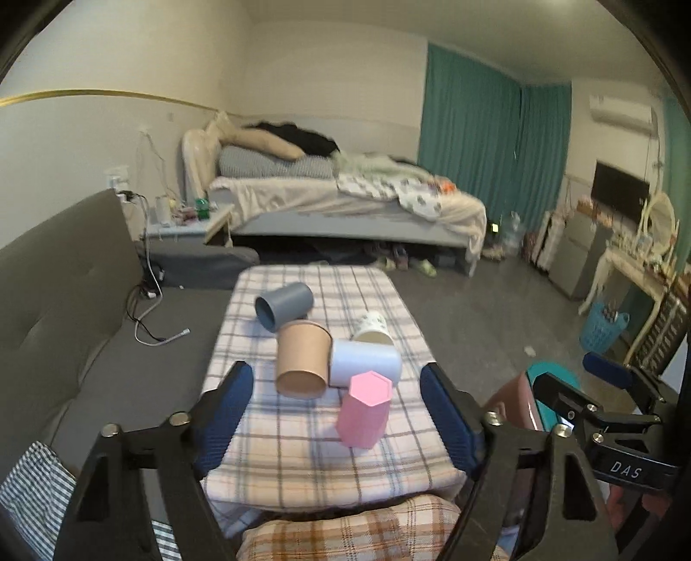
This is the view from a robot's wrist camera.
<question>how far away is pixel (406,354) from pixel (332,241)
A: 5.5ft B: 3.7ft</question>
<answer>A: 5.5ft</answer>
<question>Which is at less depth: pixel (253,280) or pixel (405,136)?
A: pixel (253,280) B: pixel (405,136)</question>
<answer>A: pixel (253,280)</answer>
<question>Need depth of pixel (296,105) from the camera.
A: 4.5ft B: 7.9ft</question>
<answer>B: 7.9ft</answer>
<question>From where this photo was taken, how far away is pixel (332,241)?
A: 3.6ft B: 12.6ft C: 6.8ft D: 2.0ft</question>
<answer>C: 6.8ft</answer>
